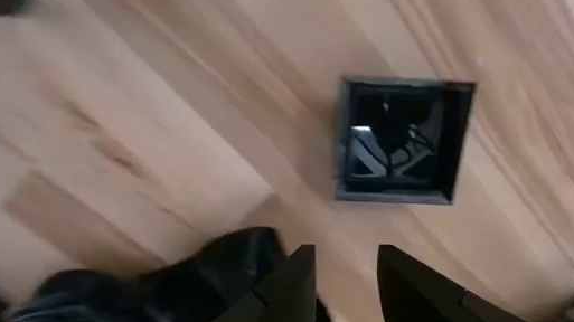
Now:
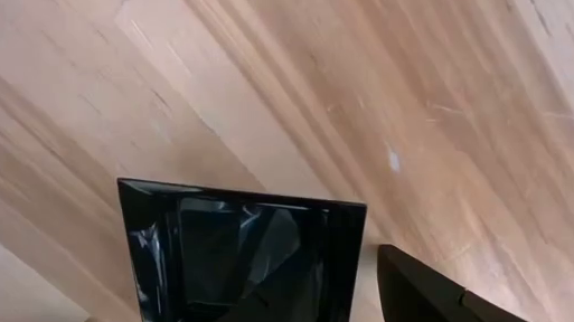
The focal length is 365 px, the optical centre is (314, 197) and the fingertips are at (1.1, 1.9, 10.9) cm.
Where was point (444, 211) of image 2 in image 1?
[507, 90]
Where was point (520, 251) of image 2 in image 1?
[552, 113]
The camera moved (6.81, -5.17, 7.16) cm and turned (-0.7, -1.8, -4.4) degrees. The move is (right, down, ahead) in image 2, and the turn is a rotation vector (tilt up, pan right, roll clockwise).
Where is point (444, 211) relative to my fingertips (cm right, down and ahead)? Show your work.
Match in image 1: (507, 90)
Lens distortion: small
Without the rotation = (507, 90) rotated by (0.7, 1.8, 4.4) degrees = (531, 99)
Parallax in y = 99 − 211 = -112 px
Pixels from centre = 99 − 197 = -98 px
Depth = (focal length × move down − pixels from centre × move ahead) / parallax = (365 × (-5.17) − (-98) × 7.16) / (-112) = (-1887.05 − (-701.68)) / (-112) = -1185.37 / (-112) = 10.6 cm
Right of the camera = (x − centre x) × depth / focal length = (444 − 314) × 10.6 / 365 = 3.8 cm
Down from the camera = (y − centre y) × depth / focal length = (211 − 197) × 10.6 / 365 = 0.4 cm
From the fingertips = (right, down, depth) − fingertips = (3.8, 0.4, 10.6) − (1.1, 1.9, 10.9) = (2.7, -1.5, -0.3) cm
Would closing now pinch that exact spot? maybe
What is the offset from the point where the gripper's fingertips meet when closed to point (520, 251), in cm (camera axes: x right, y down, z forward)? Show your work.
Match in image 1: (552, 113)
Lens distortion: small
Without the rotation = (552, 113) rotated by (0.7, 1.8, 4.4) degrees = (575, 126)
Parallax in y = 126 − 251 = -125 px
Pixels from centre = 126 − 197 = -71 px
Depth = (focal length × move down − pixels from centre × move ahead) / parallax = (365 × (-5.17) − (-71) × 7.16) / (-125) = (-1887.05 − (-508.36)) / (-125) = -1378.69 / (-125) = 11.0 cm
Right of the camera = (x − centre x) × depth / focal length = (520 − 314) × 11.0 / 365 = 6.2 cm
Down from the camera = (y − centre y) × depth / focal length = (251 − 197) × 11.0 / 365 = 1.6 cm
From the fingertips = (right, down, depth) − fingertips = (6.2, 1.6, 11.0) − (1.1, 1.9, 10.9) = (5.1, -0.3, 0.1) cm
Would closing now pinch that exact spot? no
